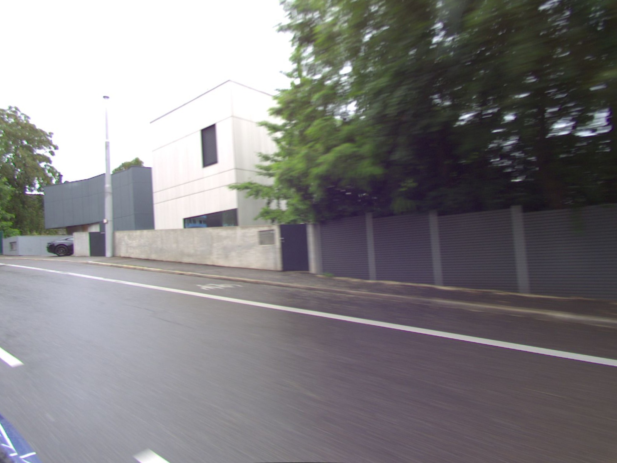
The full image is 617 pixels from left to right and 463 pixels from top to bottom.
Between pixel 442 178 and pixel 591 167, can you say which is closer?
pixel 591 167

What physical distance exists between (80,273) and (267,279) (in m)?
8.66

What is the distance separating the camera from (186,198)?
1883cm

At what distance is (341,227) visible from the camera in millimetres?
11080

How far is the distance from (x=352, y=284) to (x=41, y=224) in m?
38.9

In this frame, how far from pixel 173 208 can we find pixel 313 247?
11.0 meters

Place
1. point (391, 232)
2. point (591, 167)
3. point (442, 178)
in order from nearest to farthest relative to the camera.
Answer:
point (591, 167) < point (442, 178) < point (391, 232)

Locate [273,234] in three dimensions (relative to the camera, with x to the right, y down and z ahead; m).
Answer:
(-1.15, 0.11, 12.78)

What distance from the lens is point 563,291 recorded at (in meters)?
7.66

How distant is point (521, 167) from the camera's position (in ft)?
34.2

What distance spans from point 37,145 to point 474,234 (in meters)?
44.7

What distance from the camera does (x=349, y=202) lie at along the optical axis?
1080cm

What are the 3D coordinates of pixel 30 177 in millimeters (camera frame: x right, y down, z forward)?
(-26315, -4987, 35926)

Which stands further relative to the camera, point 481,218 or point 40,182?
point 40,182

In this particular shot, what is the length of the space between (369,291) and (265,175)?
373 inches

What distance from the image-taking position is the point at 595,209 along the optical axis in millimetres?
7343

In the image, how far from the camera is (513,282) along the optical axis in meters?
8.21

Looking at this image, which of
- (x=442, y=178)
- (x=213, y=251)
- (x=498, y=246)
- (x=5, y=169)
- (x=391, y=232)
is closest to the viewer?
(x=498, y=246)

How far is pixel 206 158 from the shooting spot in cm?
1797

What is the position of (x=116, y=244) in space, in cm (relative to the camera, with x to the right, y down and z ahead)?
(-1017, 64, 2018)

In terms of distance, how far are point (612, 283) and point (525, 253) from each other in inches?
58.7

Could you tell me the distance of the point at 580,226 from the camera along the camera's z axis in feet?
24.4

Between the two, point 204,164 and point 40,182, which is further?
point 40,182
